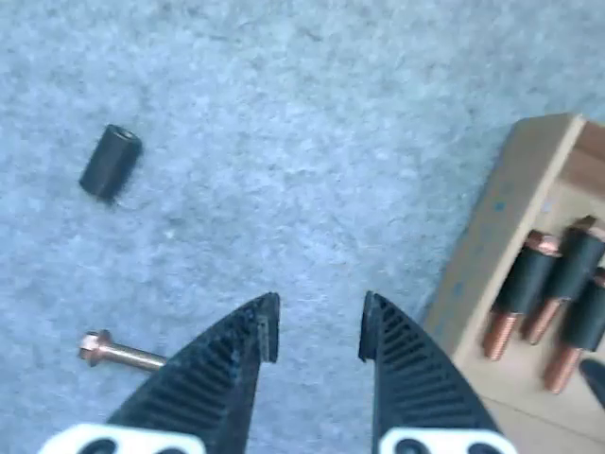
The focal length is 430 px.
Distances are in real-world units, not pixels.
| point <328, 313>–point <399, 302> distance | 3.9 cm |
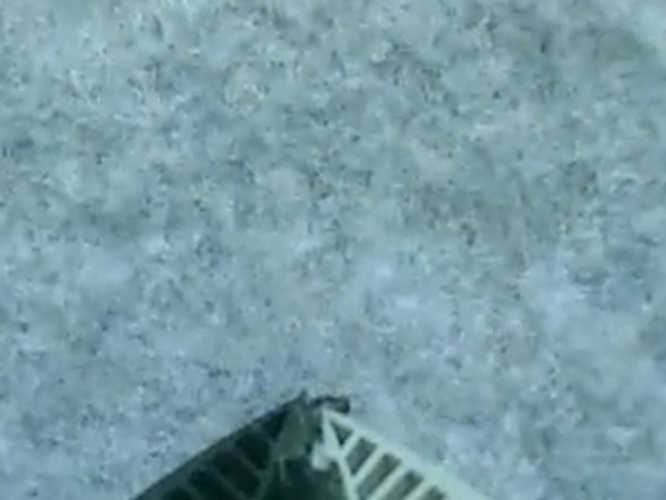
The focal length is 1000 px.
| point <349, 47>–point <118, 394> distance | 5.7 cm |
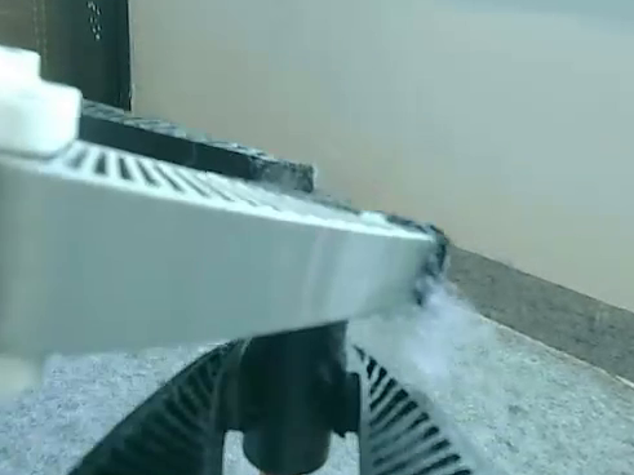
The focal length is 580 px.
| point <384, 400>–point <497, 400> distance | 25.9 cm |
